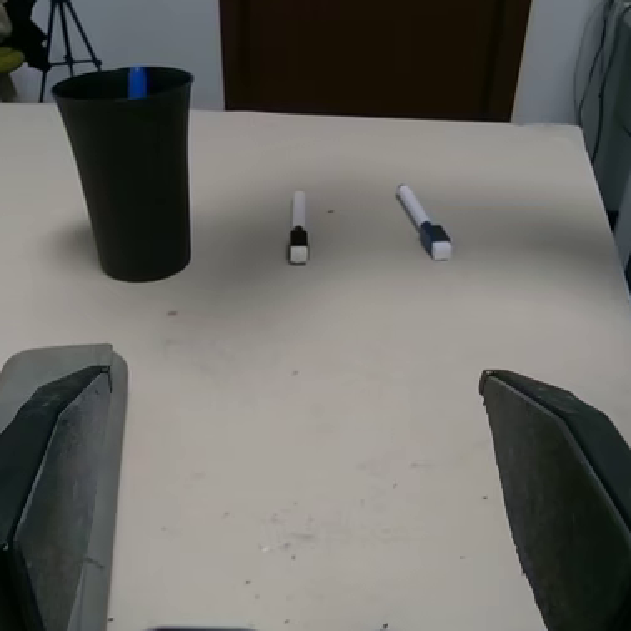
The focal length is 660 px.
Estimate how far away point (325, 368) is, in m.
0.329
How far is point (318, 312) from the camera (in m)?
0.373
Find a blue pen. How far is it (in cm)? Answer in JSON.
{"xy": [139, 79], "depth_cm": 40.7}
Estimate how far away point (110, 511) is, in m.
0.247
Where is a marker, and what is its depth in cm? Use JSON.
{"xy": [435, 238], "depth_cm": 42.0}
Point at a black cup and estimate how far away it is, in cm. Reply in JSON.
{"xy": [127, 142], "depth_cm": 35.9}
